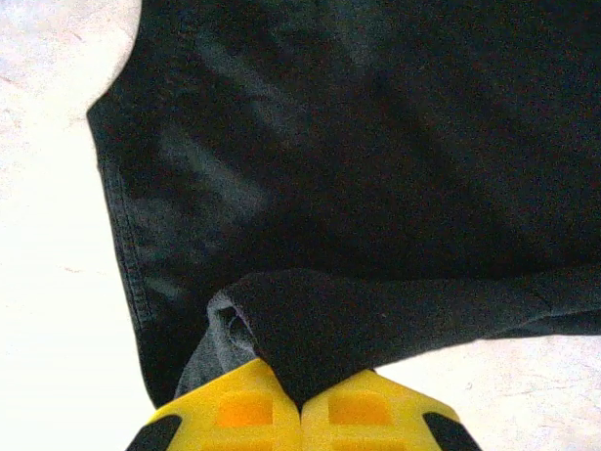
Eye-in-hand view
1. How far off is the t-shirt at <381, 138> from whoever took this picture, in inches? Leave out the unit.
9.3
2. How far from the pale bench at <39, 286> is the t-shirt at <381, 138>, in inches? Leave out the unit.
8.4
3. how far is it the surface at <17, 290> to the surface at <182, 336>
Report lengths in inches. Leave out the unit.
3.6
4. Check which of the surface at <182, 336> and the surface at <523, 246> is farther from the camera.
surface at <523, 246>
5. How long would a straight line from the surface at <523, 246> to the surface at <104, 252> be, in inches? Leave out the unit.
10.7
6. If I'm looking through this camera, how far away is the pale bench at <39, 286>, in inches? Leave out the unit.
8.2
